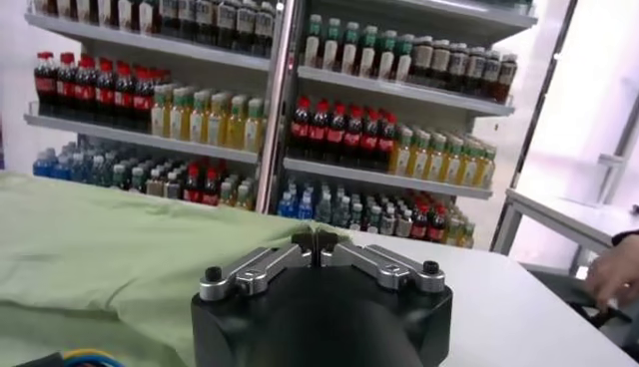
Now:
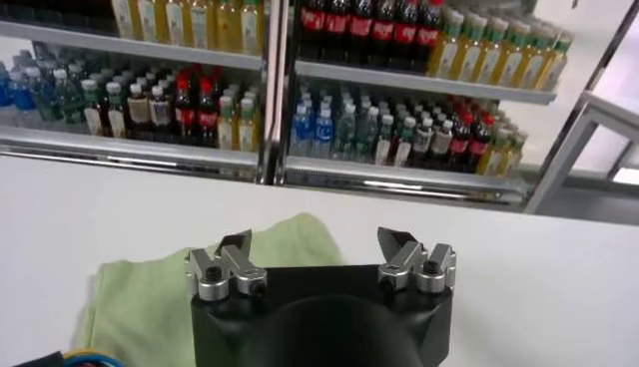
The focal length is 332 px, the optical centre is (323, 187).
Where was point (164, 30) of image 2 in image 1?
[186, 132]
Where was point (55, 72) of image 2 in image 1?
[95, 157]
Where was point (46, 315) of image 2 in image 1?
[129, 242]
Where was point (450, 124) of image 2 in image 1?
[410, 212]
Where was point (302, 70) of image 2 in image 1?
[288, 165]
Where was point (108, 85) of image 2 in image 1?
[133, 169]
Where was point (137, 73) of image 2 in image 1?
[157, 162]
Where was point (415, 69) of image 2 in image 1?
[378, 168]
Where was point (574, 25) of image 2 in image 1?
[495, 141]
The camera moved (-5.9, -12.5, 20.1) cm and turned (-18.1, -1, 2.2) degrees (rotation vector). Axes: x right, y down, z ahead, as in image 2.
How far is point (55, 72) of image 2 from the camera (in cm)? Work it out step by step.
In image 1: (95, 157)
Lens distortion: small
With the camera's turn undone = (95, 157) rotated by (18.1, 1, -2.2) degrees = (83, 55)
Shift in x = 83 − 55 = 28 px
Pixels from centre = 83 − 323 = -240 px
Depth = (focal length × move right − pixels from centre × move ahead) ÷ shift = (332 × (-5.9) − (-240) × 20.1) ÷ 28 = (-1958.8 − (-4824)) ÷ 28 = 2865.2 ÷ 28 = 102.3 cm
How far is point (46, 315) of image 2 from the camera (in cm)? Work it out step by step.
In image 1: (129, 242)
Lens distortion: small
With the camera's turn undone = (129, 242) rotated by (18.1, 1, -2.2) degrees = (138, 143)
Shift in y = 143 − 315 = -172 px
Pixels from centre = 143 − 187 = -44 px
Depth = (focal length × move down − pixels from centre × move ahead) ÷ shift = (332 × (-12.5) − (-44) × 20.1) ÷ (-172) = (-4150 − (-884.4)) ÷ (-172) = -3265.6 ÷ (-172) = 19.0 cm
